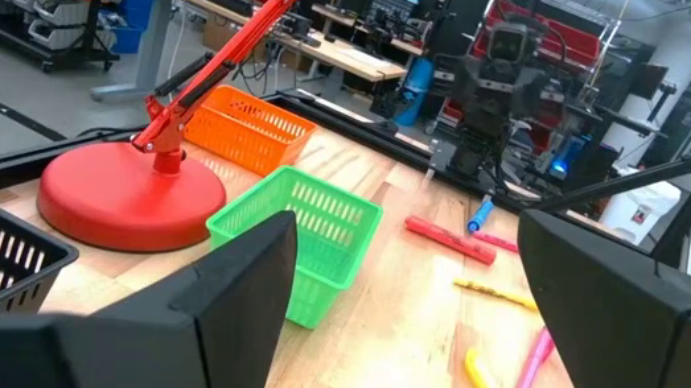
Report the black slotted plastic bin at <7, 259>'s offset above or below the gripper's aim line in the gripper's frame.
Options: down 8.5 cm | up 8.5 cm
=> down 8.5 cm
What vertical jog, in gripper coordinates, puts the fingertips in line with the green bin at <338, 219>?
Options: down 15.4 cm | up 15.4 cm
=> down 15.4 cm
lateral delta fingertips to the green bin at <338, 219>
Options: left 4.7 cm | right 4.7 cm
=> left 4.7 cm
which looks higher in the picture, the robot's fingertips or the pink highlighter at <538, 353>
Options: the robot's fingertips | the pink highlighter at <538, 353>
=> the robot's fingertips
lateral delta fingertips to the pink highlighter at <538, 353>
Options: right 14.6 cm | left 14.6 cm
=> right 14.6 cm
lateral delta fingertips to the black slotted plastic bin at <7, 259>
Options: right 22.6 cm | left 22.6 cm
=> left 22.6 cm
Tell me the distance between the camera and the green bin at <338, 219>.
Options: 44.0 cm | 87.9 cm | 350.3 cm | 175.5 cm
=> 44.0 cm
